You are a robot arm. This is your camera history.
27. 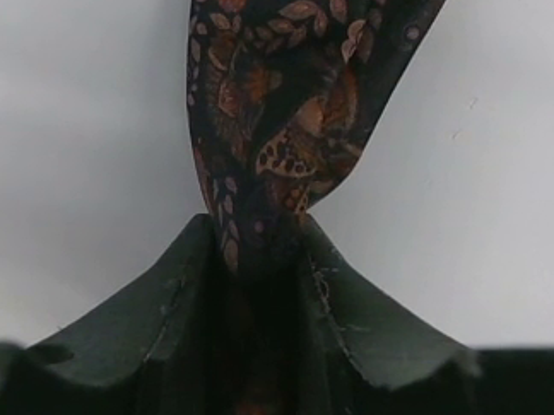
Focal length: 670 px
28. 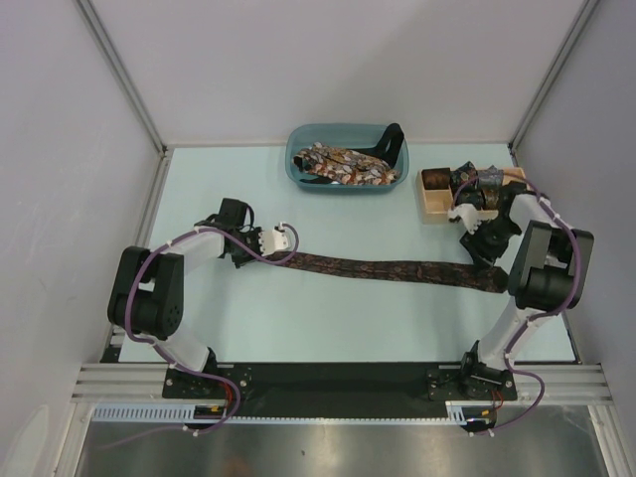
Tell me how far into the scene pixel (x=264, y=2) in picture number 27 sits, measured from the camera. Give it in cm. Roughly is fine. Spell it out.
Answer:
twelve centimetres
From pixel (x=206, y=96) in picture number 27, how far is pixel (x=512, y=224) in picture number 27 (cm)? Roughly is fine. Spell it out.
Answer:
seven centimetres
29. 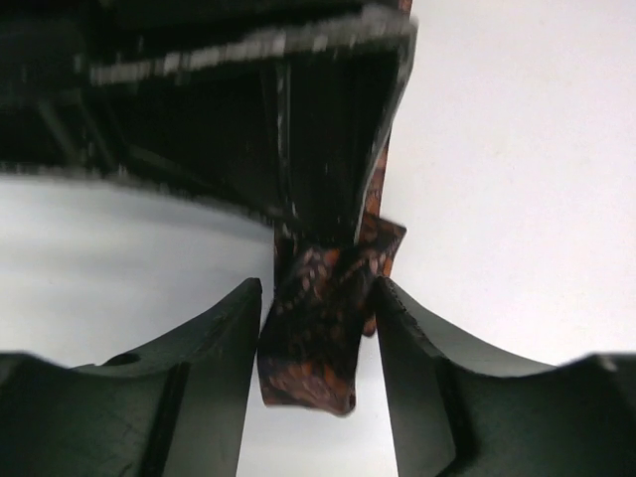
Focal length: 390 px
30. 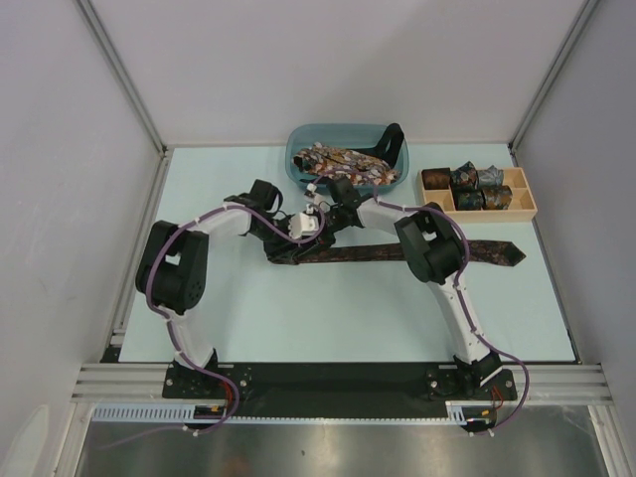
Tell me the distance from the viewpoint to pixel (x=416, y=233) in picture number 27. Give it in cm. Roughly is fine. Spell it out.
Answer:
fifteen centimetres
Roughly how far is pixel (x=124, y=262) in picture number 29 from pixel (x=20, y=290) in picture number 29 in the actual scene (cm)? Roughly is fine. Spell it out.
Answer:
five centimetres
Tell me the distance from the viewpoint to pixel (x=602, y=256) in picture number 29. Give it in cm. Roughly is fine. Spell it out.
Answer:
sixteen centimetres
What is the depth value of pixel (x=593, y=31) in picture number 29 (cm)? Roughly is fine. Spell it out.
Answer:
fourteen centimetres
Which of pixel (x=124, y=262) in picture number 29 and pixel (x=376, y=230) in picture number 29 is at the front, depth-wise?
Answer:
pixel (x=376, y=230) in picture number 29
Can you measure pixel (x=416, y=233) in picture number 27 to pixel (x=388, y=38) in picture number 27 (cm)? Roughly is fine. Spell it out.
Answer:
five centimetres
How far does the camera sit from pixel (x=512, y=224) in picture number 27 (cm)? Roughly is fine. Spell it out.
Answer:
fourteen centimetres
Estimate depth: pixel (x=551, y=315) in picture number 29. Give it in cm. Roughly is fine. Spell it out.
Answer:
seventeen centimetres
